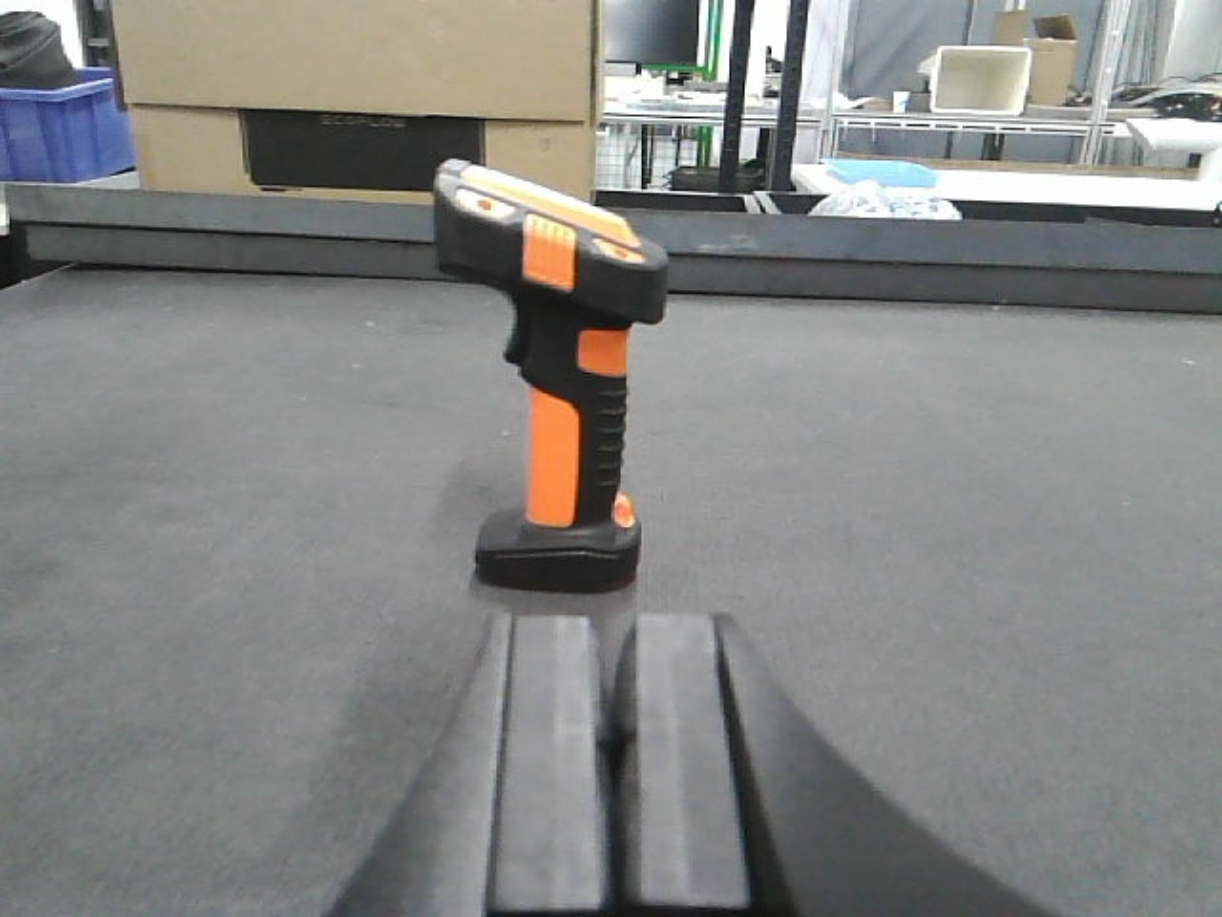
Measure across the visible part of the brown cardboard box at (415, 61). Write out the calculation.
Physical size ~ 46.8 cm
Opposite edges: (121, 61), (596, 61)
Size in pixels = 596 - 121 = 475 px
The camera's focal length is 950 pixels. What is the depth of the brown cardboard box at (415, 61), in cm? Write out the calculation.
Distance from the camera = focal length * physical size / size in pixels = 950 * 46.8 / 475 = 93.6 cm
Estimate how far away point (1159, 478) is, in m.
0.57
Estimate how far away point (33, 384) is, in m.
0.67
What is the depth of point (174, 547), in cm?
46.4
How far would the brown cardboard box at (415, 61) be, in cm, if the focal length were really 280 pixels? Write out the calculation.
Distance from the camera = focal length * physical size / size in pixels = 280 * 46.8 / 475 = 27.6 cm
